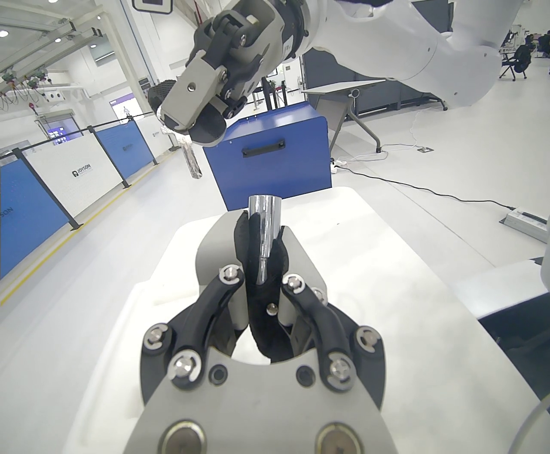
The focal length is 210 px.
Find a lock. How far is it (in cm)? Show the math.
Location: (262, 232)
Edges: (262, 284), (265, 195)
Size in the image = √((265 − 262)² + (284 − 195)²) = 89 px
True size ≈ 5.1 cm
Distance from the camera = focal length × true size / size in the image = 210 × 5.1 / 89 = 12.0 cm
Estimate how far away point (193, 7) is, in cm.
503.6
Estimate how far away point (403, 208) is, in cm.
146.6
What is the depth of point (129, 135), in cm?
420.2
